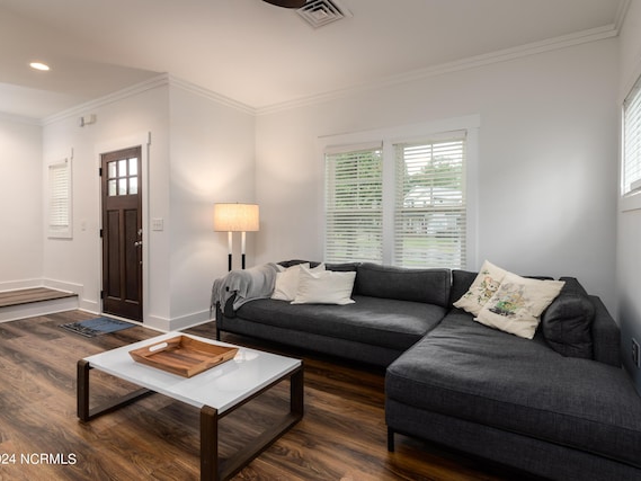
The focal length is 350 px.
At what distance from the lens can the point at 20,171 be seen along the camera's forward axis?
17.5 ft

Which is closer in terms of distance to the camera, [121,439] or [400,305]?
[121,439]

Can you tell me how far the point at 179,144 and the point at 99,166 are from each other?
1.44m

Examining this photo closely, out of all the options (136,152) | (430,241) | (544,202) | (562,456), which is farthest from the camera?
(136,152)

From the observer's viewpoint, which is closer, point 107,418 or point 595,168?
point 107,418

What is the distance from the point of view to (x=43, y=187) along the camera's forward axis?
18.0 feet

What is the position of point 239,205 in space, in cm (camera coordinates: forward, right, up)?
(385, -88, 38)

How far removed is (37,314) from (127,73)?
3201mm

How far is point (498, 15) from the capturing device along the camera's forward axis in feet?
8.23

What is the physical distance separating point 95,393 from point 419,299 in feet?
8.40

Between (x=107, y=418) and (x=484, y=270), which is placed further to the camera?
(x=484, y=270)

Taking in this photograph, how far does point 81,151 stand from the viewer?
477 cm

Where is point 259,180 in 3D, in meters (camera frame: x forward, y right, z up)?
(4.62, -0.80, 0.79)

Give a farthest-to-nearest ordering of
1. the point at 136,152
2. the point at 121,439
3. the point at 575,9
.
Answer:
the point at 136,152
the point at 575,9
the point at 121,439

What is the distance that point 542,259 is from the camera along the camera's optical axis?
2899mm

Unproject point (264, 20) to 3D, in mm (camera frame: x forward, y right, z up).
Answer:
(2645, -422, 1669)

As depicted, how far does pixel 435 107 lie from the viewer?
336 centimetres

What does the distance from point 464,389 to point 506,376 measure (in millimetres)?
212

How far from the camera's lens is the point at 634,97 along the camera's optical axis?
2.20 metres

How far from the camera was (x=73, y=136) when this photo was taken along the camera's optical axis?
193 inches

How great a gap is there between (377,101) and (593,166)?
207cm

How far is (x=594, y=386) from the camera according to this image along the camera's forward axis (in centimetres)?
145

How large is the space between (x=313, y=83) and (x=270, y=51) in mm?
766
